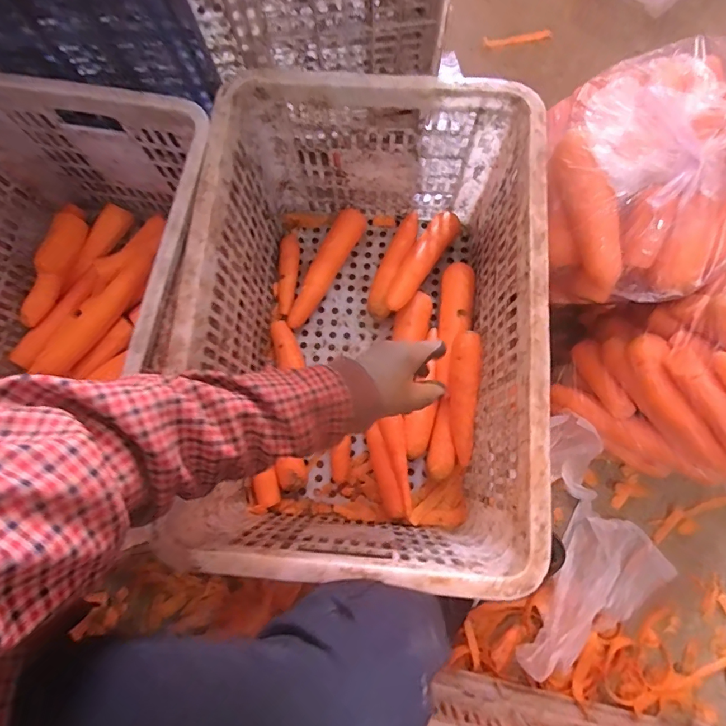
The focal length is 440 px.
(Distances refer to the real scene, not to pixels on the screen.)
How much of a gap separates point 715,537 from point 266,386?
0.699m

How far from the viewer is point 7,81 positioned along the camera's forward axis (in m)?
0.484

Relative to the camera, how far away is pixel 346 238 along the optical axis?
687 mm

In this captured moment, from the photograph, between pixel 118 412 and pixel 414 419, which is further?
pixel 414 419

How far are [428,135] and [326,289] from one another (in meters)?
0.258

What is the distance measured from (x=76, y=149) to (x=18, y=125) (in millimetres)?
63

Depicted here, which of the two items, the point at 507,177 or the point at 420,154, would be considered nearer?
the point at 507,177

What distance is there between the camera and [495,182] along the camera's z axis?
583 millimetres

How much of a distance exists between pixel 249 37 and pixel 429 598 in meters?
0.653

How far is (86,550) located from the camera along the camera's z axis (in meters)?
0.241

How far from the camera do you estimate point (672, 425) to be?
0.503m

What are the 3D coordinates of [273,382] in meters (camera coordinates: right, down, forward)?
(-0.074, 0.016, 0.365)

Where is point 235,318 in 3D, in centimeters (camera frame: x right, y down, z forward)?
(-15.7, -5.5, 54.8)

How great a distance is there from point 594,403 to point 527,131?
0.342 metres

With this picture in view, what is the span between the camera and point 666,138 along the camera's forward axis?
0.440m

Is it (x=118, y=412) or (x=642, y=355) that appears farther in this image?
(x=642, y=355)

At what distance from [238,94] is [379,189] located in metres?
0.237

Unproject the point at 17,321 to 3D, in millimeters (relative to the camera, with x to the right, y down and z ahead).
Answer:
(-514, -62, 659)

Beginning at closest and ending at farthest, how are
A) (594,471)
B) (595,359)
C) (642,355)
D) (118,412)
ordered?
1. (118,412)
2. (642,355)
3. (595,359)
4. (594,471)

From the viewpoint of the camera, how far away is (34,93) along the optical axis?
0.483 meters

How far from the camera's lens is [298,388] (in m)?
0.370

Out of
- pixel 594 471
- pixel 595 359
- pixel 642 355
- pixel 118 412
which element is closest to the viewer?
pixel 118 412

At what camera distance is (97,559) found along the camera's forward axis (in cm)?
25.3
